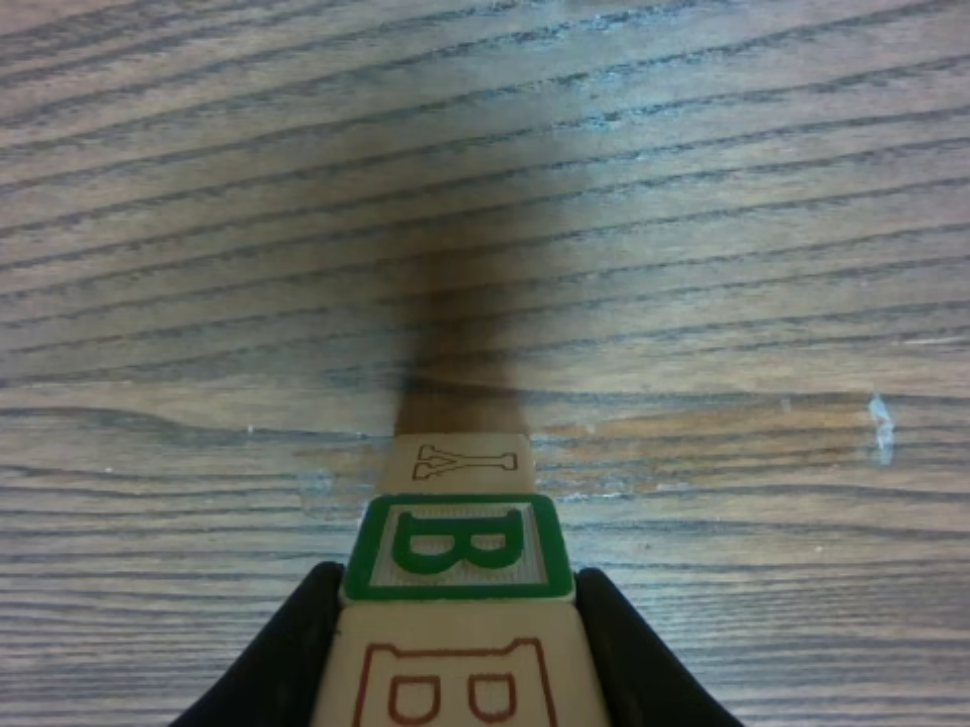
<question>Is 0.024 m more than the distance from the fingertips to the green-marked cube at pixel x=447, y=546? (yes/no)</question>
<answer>Yes.</answer>
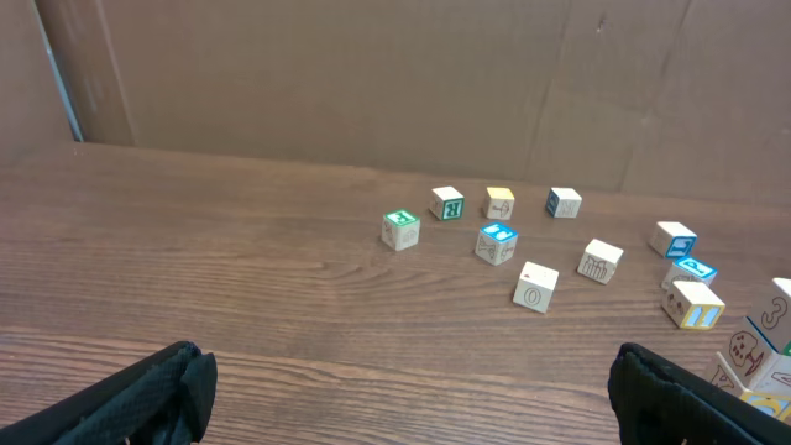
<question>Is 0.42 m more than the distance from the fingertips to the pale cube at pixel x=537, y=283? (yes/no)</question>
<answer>Yes.</answer>
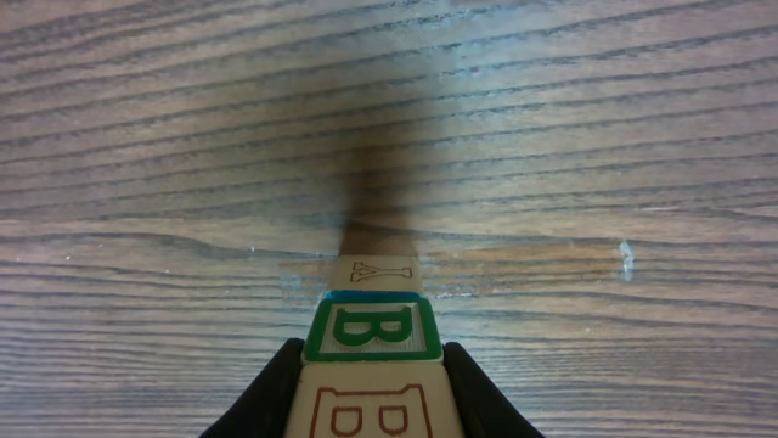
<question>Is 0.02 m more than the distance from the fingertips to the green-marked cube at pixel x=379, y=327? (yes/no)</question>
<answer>Yes.</answer>
